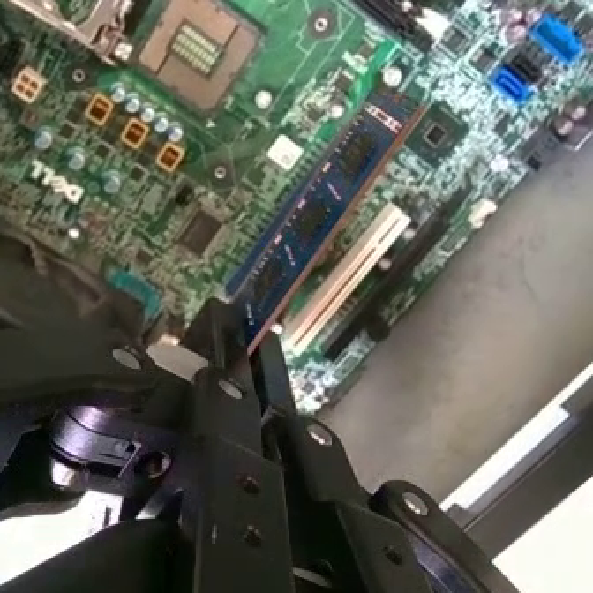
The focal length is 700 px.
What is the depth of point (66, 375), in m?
0.100
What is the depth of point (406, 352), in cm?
34.8
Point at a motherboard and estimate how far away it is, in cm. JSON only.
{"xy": [272, 131], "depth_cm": 31.6}
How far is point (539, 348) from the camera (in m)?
0.266
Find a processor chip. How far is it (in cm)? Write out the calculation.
Location: (198, 46)
Opposite edges: (170, 88), (225, 6)
Span in pixels = sqrt((225 - 170)^2 + (88 - 6)^2) = 99 px
Real span: about 4.0 cm
Depth = focal length * real span / span in pixels = 700 * 4.0 / 99 = 28.3 cm
